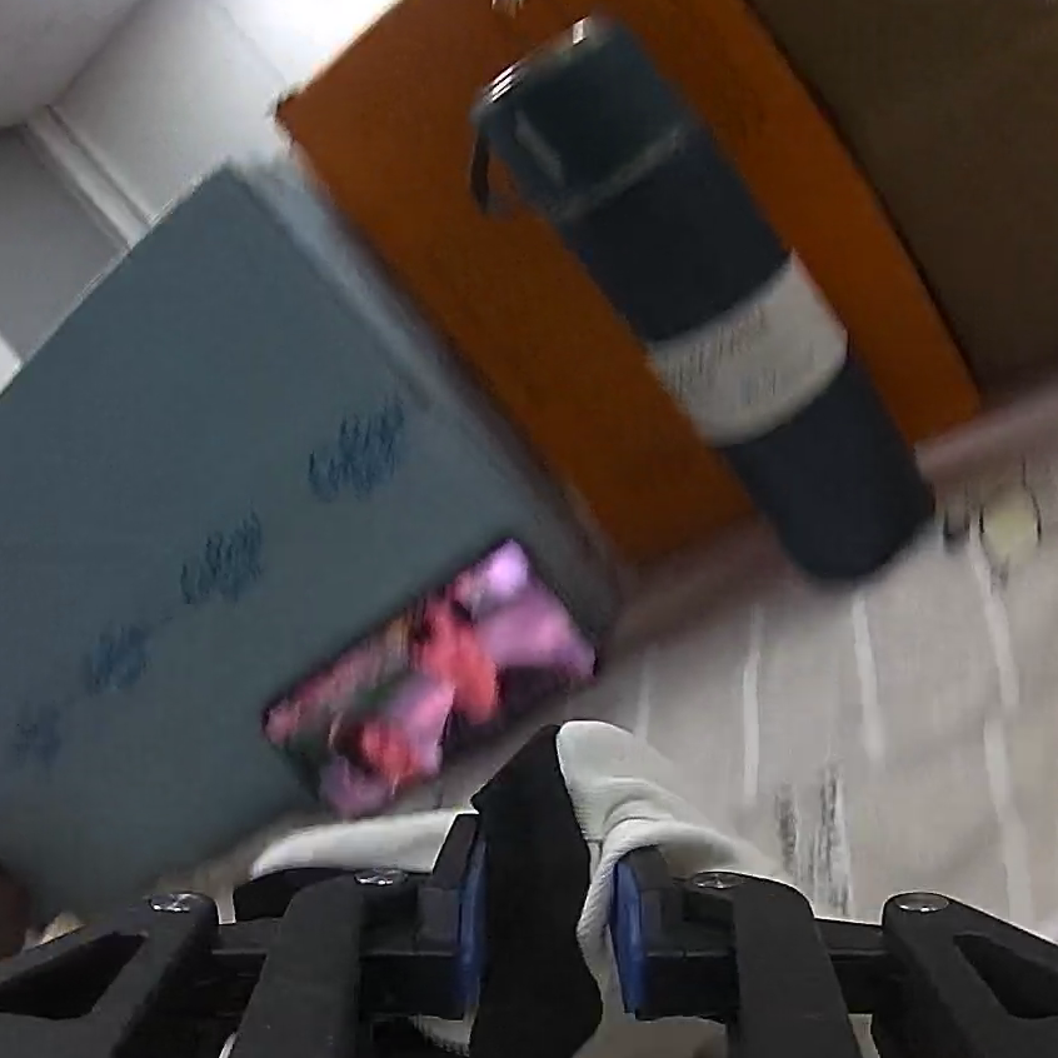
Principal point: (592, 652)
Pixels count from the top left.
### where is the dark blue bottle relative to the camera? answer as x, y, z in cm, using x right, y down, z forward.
(4.9, -10.3, 29.7)

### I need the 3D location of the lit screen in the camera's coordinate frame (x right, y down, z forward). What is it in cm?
(-5.4, 3.0, 43.3)

